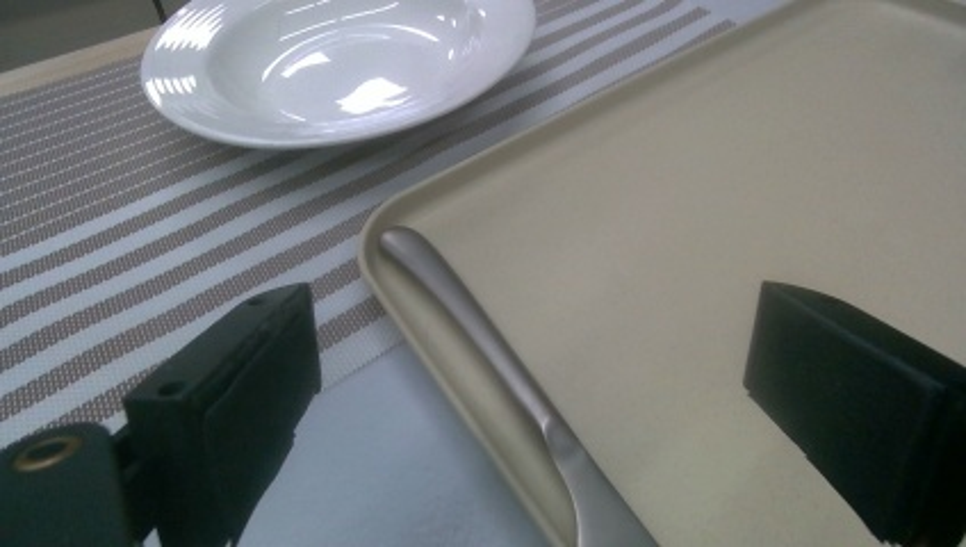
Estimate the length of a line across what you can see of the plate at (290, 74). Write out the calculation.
True span ~ 18.6 cm
Edge pixels: (142, 74), (504, 74)
Span in pixels = 504 - 142 = 362 px
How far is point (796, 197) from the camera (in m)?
0.22
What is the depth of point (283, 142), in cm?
20.9
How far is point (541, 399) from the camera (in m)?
0.17
